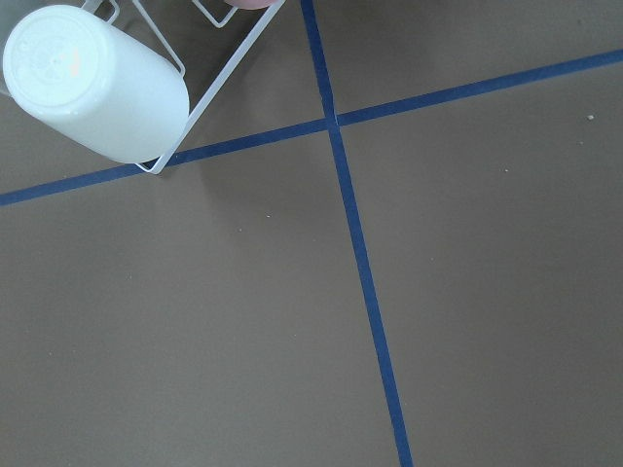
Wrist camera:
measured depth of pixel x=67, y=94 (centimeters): 21.5
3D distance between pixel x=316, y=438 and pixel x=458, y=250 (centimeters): 19.2
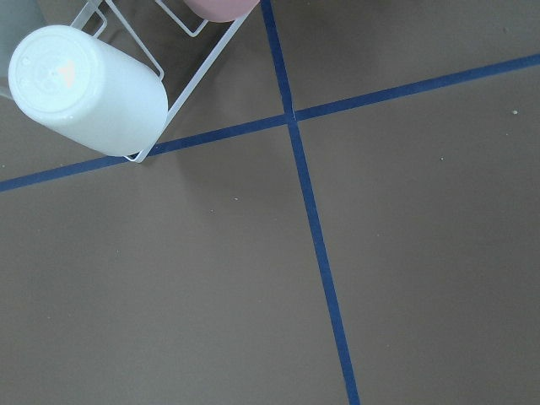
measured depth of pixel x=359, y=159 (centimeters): 36.5
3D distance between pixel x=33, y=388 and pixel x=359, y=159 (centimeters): 39.6
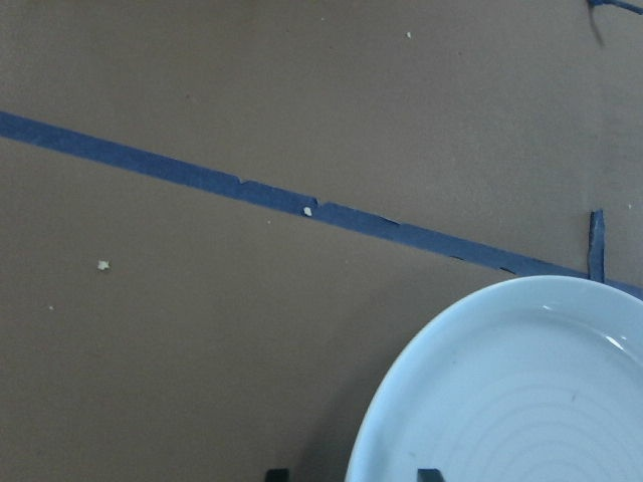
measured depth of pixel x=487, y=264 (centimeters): 20.5
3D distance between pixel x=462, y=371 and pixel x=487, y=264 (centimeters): 5.2
